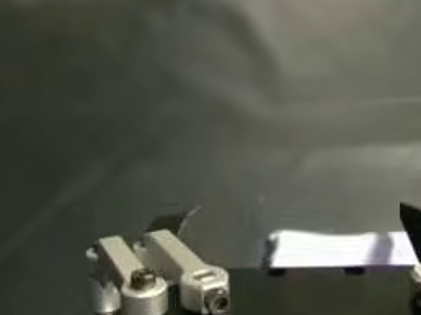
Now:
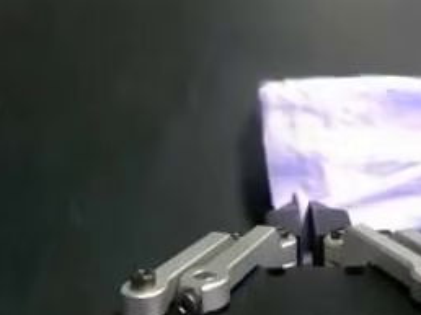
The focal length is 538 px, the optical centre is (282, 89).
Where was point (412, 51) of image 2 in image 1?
out of view
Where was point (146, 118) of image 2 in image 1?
out of view
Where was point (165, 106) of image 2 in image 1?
out of view
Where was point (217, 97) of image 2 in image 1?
out of view
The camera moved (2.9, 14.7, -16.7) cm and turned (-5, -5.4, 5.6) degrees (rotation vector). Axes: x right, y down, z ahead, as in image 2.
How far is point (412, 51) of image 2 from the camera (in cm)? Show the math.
Match in image 1: out of view, so can't triangulate
Estimated depth: about 32.6 cm
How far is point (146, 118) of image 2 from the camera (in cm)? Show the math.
Match in image 1: out of view, so can't triangulate
Estimated depth: about 30.1 cm
